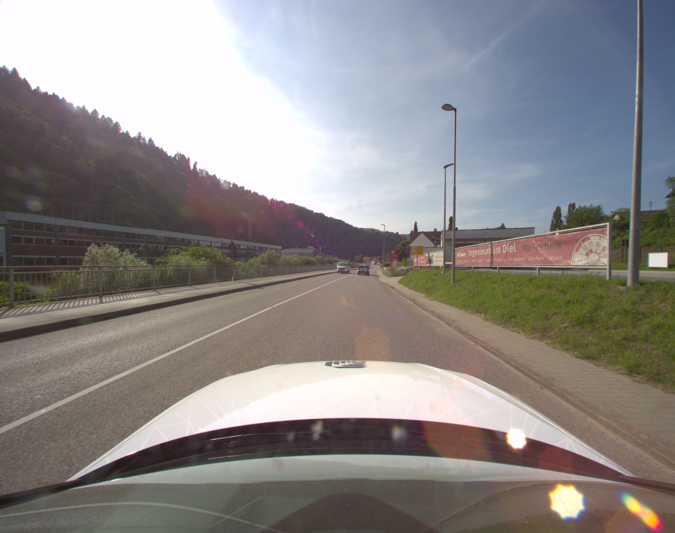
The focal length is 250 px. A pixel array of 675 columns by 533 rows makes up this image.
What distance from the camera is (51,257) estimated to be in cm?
4640

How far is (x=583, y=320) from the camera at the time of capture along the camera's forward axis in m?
4.51

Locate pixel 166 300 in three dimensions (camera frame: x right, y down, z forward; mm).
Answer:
(-6459, 1283, 9300)

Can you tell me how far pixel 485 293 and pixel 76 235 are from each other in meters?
71.8

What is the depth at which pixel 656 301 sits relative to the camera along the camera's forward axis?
401cm

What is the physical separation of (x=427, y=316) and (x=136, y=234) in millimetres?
80706

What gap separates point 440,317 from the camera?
22.9 ft

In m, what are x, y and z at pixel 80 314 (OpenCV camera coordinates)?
(-6.79, 1.27, 6.55)

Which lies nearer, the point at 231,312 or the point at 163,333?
the point at 163,333

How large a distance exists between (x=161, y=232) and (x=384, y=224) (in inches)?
2467

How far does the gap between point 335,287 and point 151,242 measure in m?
70.6

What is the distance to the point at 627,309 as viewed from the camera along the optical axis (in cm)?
410

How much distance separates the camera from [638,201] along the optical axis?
4.77 meters

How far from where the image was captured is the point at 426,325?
6.24m

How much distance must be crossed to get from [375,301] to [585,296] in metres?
6.37

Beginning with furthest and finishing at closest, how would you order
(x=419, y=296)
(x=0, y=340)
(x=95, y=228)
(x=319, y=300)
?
(x=95, y=228), (x=419, y=296), (x=319, y=300), (x=0, y=340)

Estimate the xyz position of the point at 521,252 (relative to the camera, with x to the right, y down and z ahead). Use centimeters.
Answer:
(603, -43, 849)

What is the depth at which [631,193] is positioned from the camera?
4.77 meters

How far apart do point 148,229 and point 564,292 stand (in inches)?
3219

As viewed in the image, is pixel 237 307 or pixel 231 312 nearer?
pixel 231 312

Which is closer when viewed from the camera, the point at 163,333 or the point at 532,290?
the point at 163,333

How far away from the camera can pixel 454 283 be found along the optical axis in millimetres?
11001

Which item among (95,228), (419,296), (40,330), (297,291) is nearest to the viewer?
(40,330)
